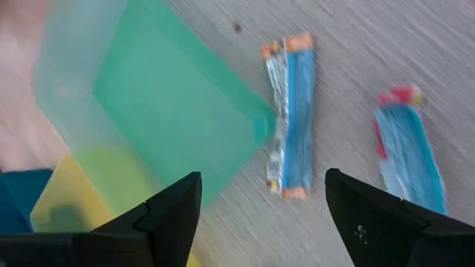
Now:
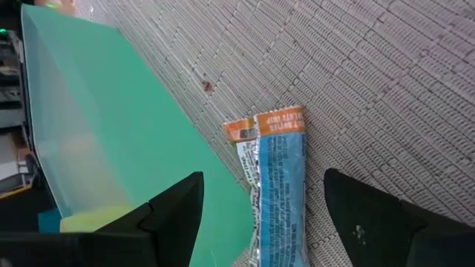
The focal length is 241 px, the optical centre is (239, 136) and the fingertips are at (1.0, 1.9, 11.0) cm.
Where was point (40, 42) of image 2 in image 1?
out of view
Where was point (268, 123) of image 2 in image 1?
[291, 43]
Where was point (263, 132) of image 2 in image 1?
[288, 49]
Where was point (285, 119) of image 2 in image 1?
[303, 41]
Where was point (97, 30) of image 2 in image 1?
out of view
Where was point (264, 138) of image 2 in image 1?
[289, 53]
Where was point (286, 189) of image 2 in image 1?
[304, 84]
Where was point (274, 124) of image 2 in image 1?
[295, 44]
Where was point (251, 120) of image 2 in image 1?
[279, 42]
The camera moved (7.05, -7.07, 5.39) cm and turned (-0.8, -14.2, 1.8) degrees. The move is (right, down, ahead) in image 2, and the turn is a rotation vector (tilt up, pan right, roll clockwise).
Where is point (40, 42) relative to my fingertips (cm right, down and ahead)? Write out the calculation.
Same point in image 1: out of view, so can't triangulate
Estimated depth ≈ 17.6 cm
Right of the camera ≈ -14.7 cm
Down from the camera ≈ -6.9 cm
From the fingertips = (right, down, depth) - fingertips = (-14.7, -6.9, 17.6) - (1.0, 1.9, 11.0) = (-15.7, -8.8, 6.6) cm
Between the fingers? no
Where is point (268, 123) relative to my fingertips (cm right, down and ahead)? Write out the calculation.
Same point in image 1: (291, 43)
Lens distortion: small
Without the rotation = (291, 43) rotated by (0.8, 14.2, -1.8) degrees = (356, 28)
Parallax in y = 28 - 123 = -95 px
Pixels from centre = 28 - 136 = -108 px
Depth = (focal length · move down - pixels from centre · move ahead) / parallax = (241 · (-7.07) - (-108) · 5.39) / (-95) = (-1703.87 - (-582.12)) / (-95) = -1121.75 / (-95) = 11.8 cm
Right of the camera = (x - centre x) · depth / focal length = (268 - 239) · 11.8 / 241 = 1.4 cm
Down from the camera = (y - centre y) · depth / focal length = (123 - 136) · 11.8 / 241 = -0.6 cm
From the fingertips = (right, down, depth) - fingertips = (1.4, -0.6, 11.8) - (1.0, 1.9, 11.0) = (0.4, -2.5, 0.8) cm
Between the fingers? no
